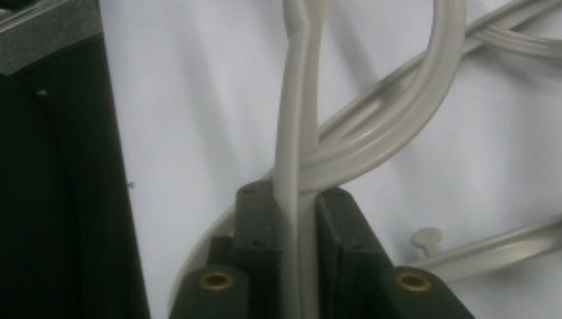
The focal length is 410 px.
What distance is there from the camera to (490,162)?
0.552ft

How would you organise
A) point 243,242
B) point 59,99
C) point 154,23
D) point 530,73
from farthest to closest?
1. point 59,99
2. point 154,23
3. point 530,73
4. point 243,242

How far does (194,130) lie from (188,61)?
4.2 cm

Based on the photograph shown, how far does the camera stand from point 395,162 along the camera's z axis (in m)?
0.175

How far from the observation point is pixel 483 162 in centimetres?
16.9

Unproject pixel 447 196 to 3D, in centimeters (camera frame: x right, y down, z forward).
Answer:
(6.5, 1.5, 16.6)

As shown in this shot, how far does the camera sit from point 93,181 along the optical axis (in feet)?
0.906

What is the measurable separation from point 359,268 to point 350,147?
3.3 cm

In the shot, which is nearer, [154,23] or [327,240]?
[327,240]

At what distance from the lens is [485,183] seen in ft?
0.542

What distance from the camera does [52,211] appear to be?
0.252 metres

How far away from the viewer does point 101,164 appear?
0.931 ft

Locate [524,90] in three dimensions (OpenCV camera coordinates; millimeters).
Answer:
(99, -28, 178)

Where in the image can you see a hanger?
[297, 194]

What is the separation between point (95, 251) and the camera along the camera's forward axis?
0.251m

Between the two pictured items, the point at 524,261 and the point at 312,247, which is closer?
the point at 312,247

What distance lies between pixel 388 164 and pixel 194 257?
0.293 feet

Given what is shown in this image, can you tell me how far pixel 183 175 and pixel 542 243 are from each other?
14.2cm
